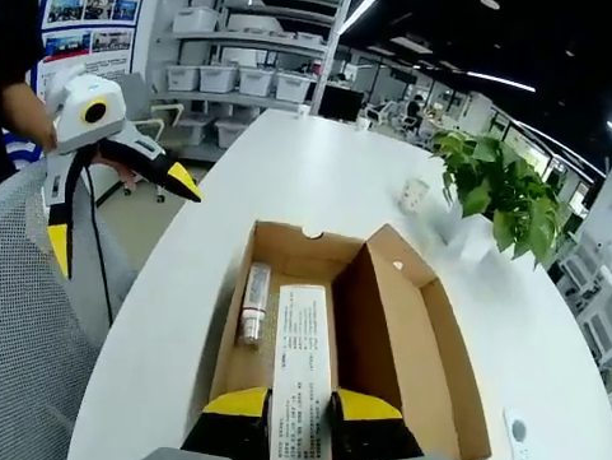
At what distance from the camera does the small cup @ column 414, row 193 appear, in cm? 69.3 cm
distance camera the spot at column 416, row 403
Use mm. 196 mm
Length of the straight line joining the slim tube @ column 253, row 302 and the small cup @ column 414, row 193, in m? 0.560 m
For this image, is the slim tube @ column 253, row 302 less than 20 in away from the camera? yes
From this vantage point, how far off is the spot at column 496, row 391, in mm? 290 mm
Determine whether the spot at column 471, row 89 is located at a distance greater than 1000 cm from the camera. no
